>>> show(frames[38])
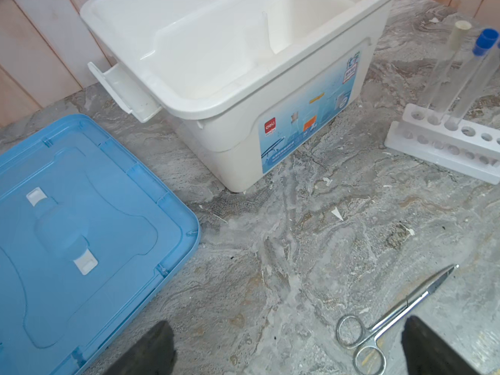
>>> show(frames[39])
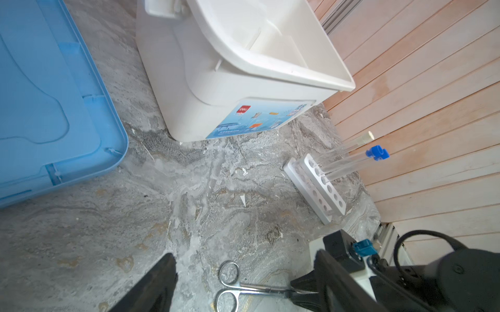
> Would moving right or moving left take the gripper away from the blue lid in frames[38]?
left
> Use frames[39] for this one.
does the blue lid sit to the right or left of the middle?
left
